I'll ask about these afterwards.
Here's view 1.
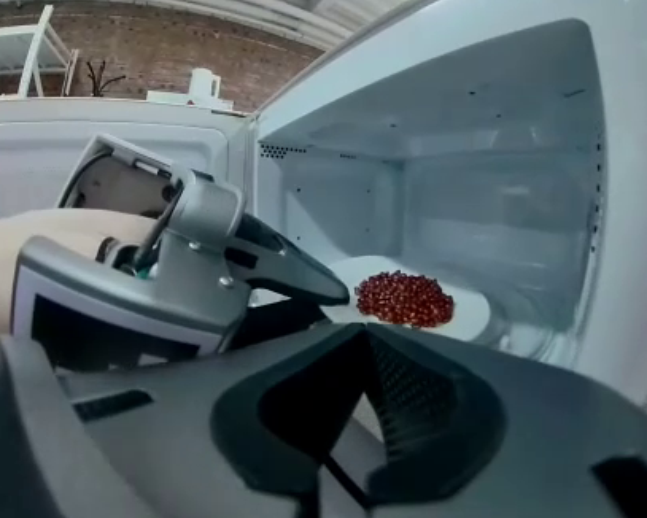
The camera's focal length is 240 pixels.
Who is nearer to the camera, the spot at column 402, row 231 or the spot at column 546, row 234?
The spot at column 546, row 234
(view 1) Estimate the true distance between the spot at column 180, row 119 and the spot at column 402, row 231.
364 mm
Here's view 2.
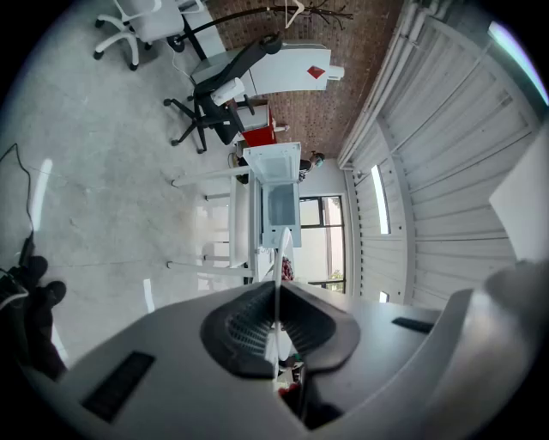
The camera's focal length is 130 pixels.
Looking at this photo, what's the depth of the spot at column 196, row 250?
1175 mm
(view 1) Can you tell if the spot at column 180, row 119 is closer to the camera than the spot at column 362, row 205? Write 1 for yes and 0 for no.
1
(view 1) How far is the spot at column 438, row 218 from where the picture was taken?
354 mm
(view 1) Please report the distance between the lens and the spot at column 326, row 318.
184 mm
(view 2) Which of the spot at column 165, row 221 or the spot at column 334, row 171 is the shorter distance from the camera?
The spot at column 165, row 221
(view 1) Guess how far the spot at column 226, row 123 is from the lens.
221 mm
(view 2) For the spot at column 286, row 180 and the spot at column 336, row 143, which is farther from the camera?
The spot at column 336, row 143
